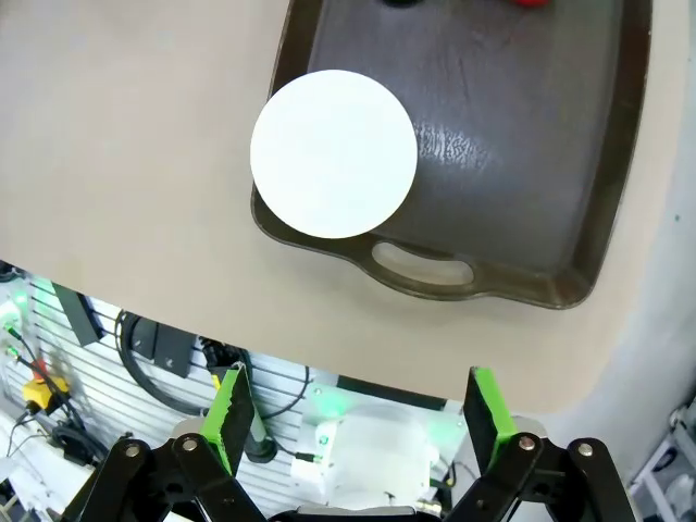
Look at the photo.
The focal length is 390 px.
Q: How far is pixel 285,32 from where the picture was taken in m?
A: The distance between the lens and pixel 285,32 is 0.252 m.
Q: So how far away from us is the dark brown tray at pixel 544,131 in this picture in m?
A: From the look of it, the dark brown tray at pixel 544,131 is 0.270 m from the camera.
Q: Distance from camera to pixel 336,312: does it exceed 0.24 m? Yes or no?
A: Yes
Q: Which one's further back, pixel 332,377 or pixel 225,131?
A: Comparing pixel 225,131 and pixel 332,377, the more distant object is pixel 332,377.
